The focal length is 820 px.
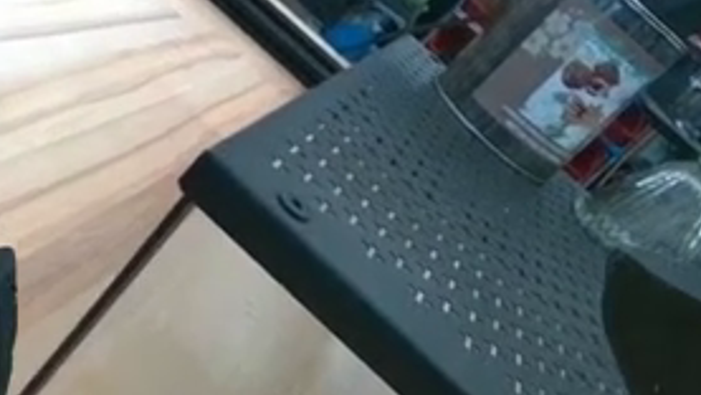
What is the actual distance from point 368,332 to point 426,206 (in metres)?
0.08

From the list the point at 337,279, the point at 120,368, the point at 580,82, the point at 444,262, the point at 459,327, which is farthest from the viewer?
the point at 580,82

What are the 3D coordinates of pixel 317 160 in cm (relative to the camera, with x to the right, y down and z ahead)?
(-1.0, -1.0, 22.3)

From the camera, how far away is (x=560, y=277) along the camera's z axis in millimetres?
298

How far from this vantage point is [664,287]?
0.331ft

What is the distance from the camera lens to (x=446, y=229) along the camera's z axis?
0.26 metres

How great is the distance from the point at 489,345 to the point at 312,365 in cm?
22.5

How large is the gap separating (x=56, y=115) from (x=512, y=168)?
0.761 feet

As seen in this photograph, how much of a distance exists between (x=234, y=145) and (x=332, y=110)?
3.02 inches

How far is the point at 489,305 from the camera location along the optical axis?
0.762 feet

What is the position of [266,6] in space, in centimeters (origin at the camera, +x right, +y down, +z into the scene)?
(-8.4, -19.0, 80.5)

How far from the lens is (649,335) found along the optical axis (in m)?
0.10

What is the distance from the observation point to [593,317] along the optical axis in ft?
0.94

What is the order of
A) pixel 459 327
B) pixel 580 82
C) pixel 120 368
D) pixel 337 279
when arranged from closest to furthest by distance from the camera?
pixel 337 279 → pixel 459 327 → pixel 120 368 → pixel 580 82

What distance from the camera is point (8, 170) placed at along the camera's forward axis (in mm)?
355

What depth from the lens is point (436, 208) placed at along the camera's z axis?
10.51 inches

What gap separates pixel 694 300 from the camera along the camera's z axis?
9.5 centimetres

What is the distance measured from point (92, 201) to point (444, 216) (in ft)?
0.64

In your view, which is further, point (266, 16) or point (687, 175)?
point (266, 16)

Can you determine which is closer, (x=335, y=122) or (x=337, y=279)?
(x=337, y=279)

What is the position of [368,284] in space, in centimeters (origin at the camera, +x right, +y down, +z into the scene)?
(0.3, 2.0, 19.0)

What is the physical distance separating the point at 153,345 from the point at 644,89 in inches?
9.95

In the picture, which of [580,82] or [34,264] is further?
[580,82]
